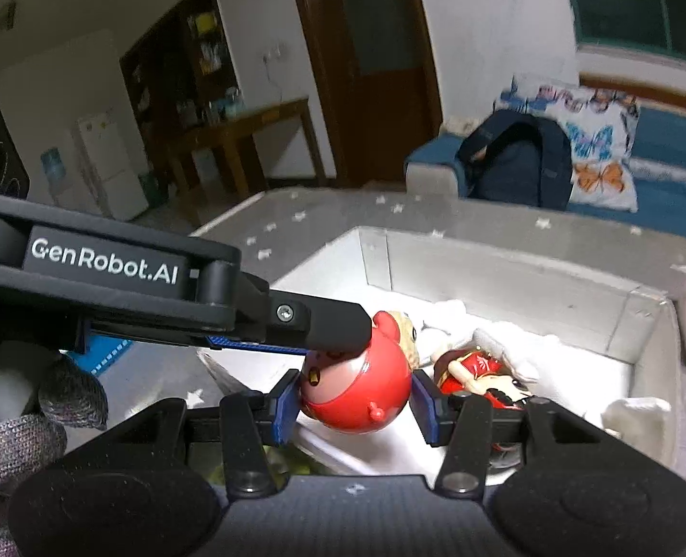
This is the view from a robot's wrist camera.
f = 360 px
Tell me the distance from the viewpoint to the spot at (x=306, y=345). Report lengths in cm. around 11.9 centimetres
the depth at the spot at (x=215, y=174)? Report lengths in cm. around 384.1 centimetres
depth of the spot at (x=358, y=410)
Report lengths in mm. around 120 millimetres
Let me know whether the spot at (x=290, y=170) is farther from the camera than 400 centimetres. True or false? false
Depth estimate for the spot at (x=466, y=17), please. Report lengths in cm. around 143.0 centimetres
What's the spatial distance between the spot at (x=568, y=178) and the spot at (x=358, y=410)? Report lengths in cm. around 123.9 centimetres
